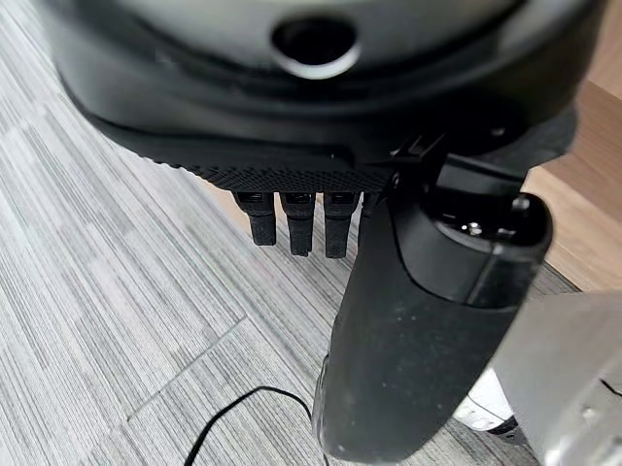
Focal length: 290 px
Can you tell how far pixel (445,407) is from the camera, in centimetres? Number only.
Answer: 7.2
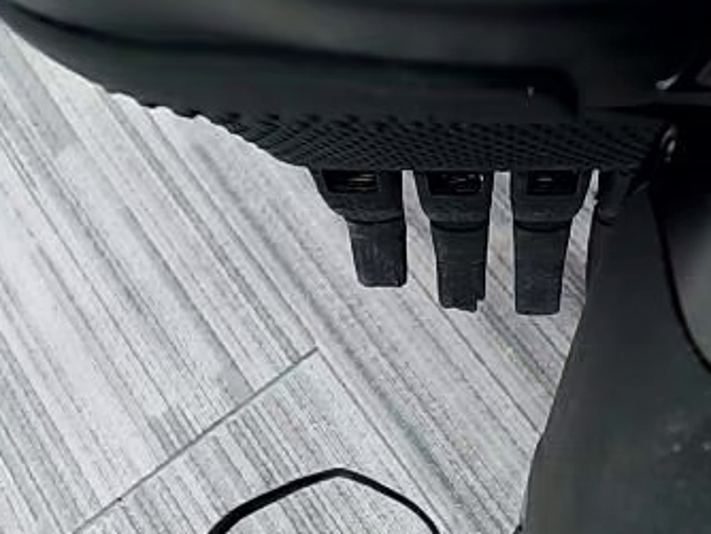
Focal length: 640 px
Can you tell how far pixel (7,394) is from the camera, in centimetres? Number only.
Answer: 73.0
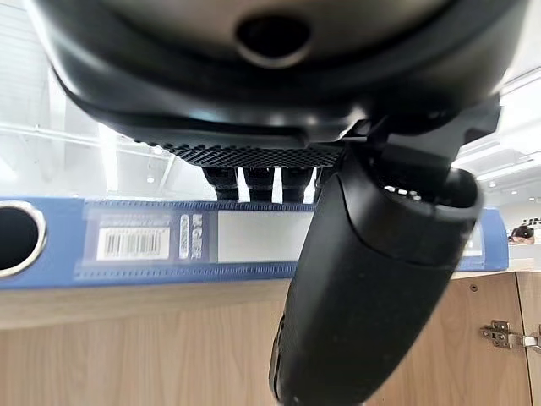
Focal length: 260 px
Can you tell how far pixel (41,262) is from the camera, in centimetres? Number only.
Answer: 8.6
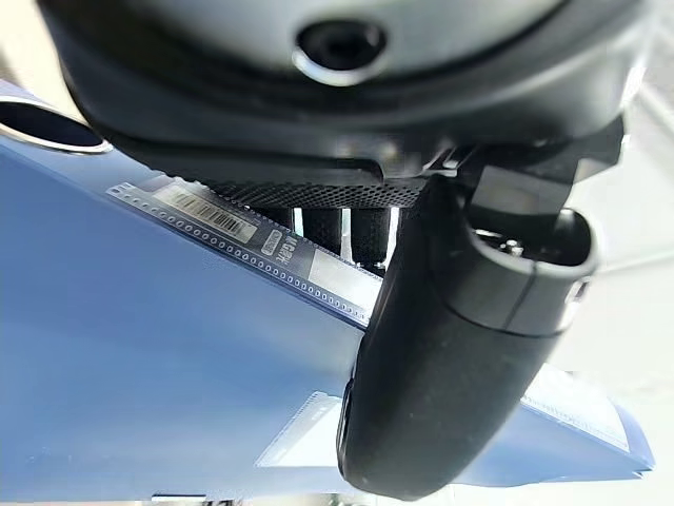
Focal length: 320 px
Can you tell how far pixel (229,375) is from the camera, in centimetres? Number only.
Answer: 12.4
